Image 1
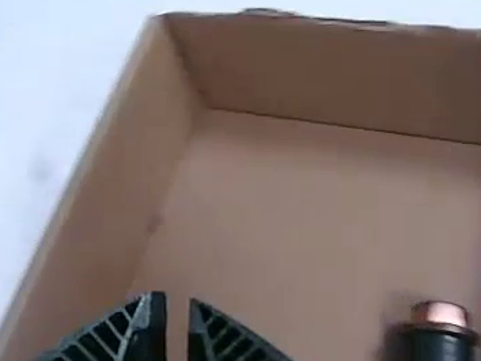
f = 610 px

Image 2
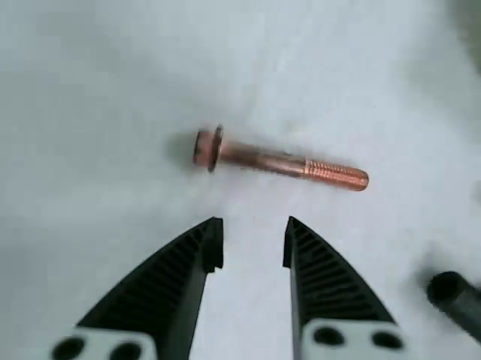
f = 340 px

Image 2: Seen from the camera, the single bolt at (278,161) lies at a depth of 6.6 inches.
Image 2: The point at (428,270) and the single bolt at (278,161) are 4.1 inches apart.
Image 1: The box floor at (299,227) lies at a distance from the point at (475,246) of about 2.2 inches.
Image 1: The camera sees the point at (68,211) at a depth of 7.2 inches.
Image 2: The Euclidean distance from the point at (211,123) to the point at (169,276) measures 3.7 inches.
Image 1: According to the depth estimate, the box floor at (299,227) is 8.6 inches from the camera.
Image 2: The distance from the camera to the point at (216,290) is 7.0 inches.
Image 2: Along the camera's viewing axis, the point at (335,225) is 7.2 inches out.
